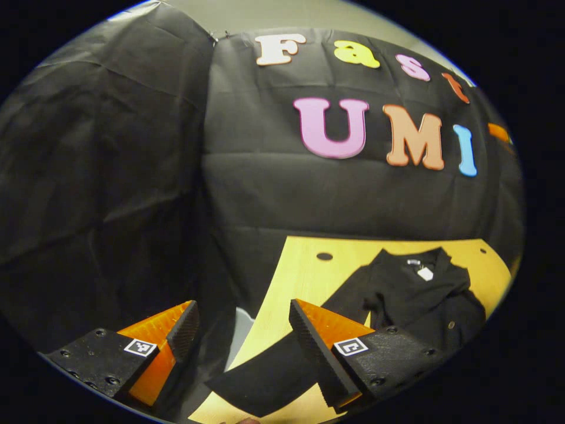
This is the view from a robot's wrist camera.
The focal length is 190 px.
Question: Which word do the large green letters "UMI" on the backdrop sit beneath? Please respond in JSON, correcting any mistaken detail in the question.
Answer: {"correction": "The letters of UMI are not green; they are purple, orange and blue.", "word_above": "Fast"}

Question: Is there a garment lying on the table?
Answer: Yes, a garment is lying on the table.

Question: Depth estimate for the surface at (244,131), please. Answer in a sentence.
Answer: I'd say 718 mm.

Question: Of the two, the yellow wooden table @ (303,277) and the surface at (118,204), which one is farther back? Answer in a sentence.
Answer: I think the yellow wooden table @ (303,277).

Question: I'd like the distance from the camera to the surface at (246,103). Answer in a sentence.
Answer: The surface at (246,103) sits about 690 mm away.

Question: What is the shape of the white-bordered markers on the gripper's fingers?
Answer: Roughly square.

